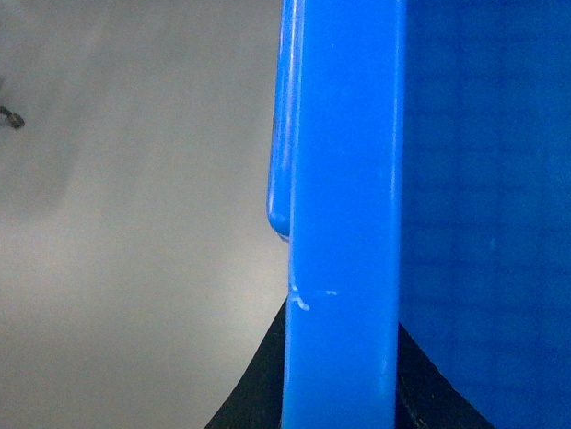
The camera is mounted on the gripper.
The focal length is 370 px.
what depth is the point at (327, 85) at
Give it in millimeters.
approx. 64 millimeters
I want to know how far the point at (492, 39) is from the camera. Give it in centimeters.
approx. 20.9 centimeters
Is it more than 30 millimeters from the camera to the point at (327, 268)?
yes
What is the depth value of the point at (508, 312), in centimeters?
approx. 19.0 centimeters
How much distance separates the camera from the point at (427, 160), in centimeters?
approx. 20.8 centimeters
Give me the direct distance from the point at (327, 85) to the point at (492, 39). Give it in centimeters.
approx. 19.8 centimeters
